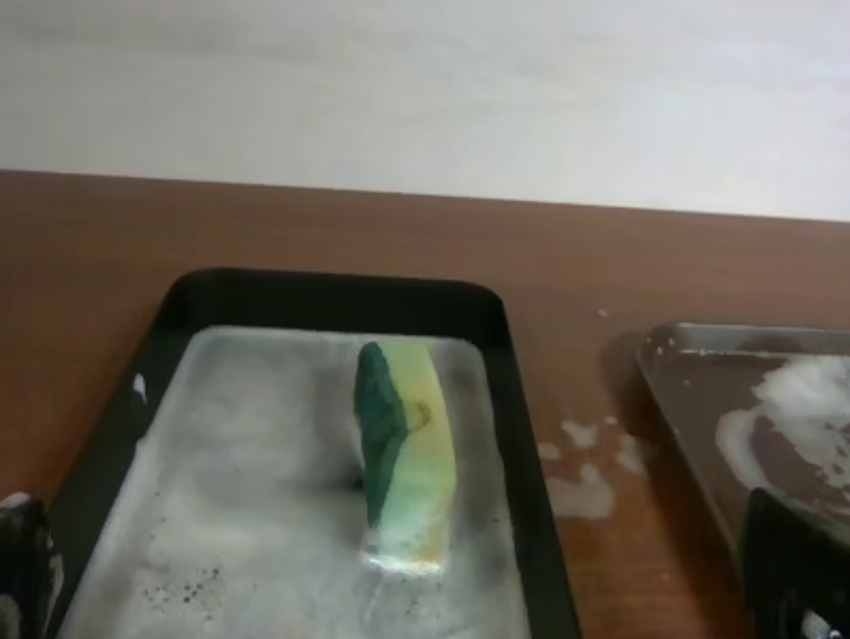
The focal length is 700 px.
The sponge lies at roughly 12.2 inches from the camera.
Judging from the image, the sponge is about 4.1 inches long.
